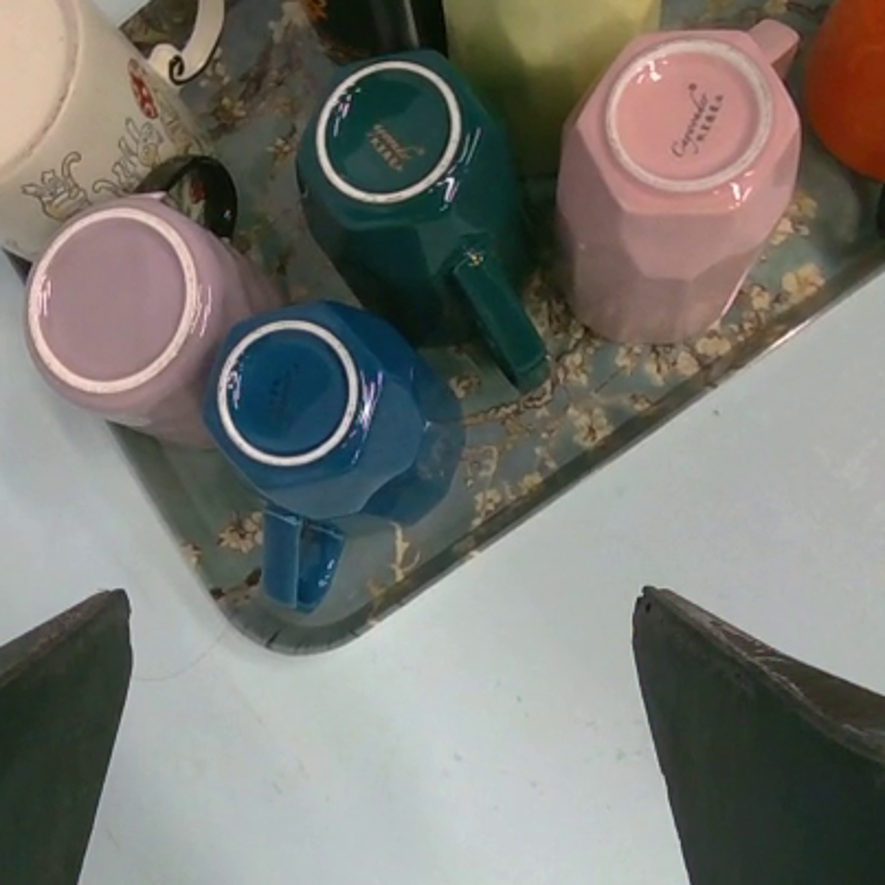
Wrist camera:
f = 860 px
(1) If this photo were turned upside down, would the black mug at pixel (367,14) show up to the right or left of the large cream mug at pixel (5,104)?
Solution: Left
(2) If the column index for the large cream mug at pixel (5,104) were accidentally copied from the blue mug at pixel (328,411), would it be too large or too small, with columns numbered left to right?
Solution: Too large
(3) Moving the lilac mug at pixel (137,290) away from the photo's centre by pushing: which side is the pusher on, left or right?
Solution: Right
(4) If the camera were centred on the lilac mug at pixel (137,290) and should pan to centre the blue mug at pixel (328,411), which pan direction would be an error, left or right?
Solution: Left
